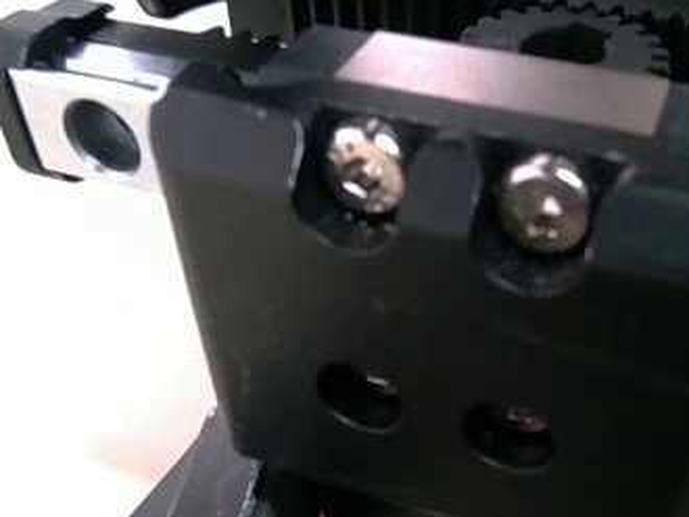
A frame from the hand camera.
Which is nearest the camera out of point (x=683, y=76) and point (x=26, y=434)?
Point (x=683, y=76)

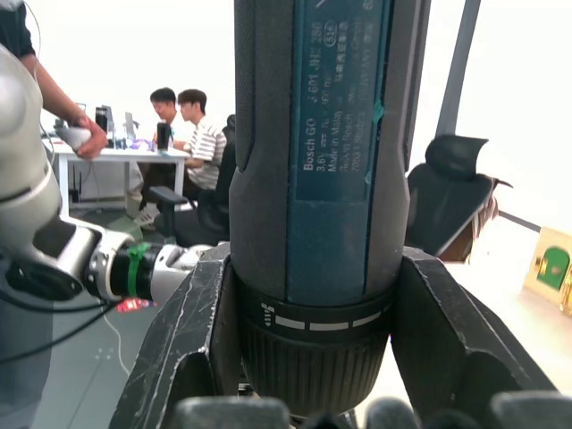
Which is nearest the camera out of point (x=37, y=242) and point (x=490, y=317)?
Point (x=490, y=317)

